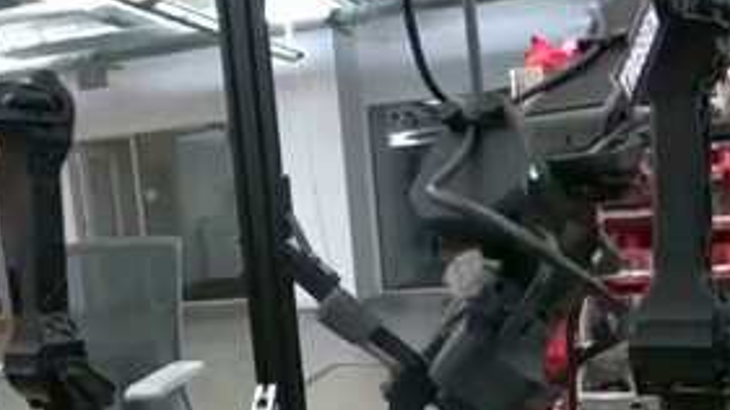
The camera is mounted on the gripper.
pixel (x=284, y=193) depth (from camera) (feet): 2.5
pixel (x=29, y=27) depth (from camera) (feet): 17.6
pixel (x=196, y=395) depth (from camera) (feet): 10.3
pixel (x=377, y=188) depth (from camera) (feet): 17.8
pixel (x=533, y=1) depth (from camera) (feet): 17.8
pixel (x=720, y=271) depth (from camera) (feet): 7.2
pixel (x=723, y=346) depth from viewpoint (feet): 2.2
